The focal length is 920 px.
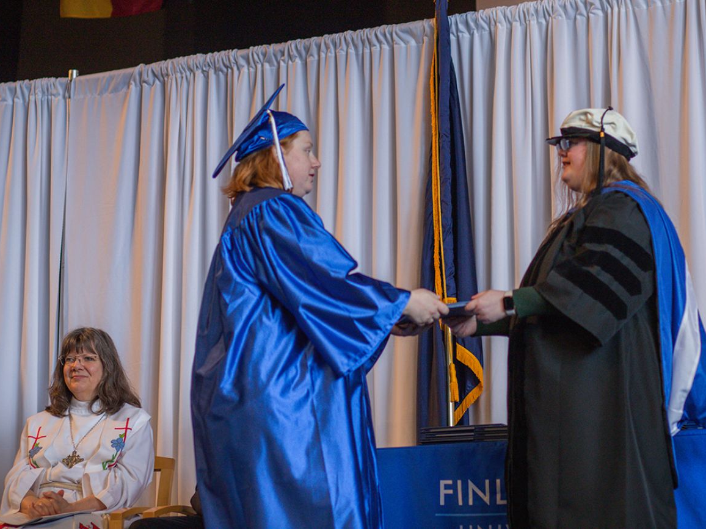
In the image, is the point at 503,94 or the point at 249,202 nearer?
the point at 249,202

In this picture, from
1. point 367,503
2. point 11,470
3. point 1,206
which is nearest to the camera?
point 367,503

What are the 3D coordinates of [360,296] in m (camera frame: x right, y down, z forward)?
(0.02, 0.09, 2.52)

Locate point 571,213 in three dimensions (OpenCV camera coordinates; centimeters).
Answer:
(67, -16, 283)

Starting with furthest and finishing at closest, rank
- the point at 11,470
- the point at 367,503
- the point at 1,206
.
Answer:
1. the point at 1,206
2. the point at 11,470
3. the point at 367,503

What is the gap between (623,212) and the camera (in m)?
2.61

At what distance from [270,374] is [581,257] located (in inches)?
36.9

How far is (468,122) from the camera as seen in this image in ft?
13.9

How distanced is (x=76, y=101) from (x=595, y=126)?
10.5ft

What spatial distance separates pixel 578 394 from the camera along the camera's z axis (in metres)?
2.52

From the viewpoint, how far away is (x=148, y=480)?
12.9 feet

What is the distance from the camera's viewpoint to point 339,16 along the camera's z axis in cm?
481

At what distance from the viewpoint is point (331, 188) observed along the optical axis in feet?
14.5

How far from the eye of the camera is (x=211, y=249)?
465cm

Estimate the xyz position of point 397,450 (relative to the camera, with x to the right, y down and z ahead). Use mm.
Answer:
(147, 619, 3066)

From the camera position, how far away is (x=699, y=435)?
2707mm

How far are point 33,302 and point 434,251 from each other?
7.43 ft

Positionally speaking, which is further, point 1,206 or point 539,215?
point 1,206

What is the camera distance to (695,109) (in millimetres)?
3743

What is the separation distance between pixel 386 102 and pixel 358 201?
486 millimetres

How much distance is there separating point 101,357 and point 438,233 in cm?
159

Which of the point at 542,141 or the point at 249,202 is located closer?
the point at 249,202

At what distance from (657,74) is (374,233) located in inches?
55.7
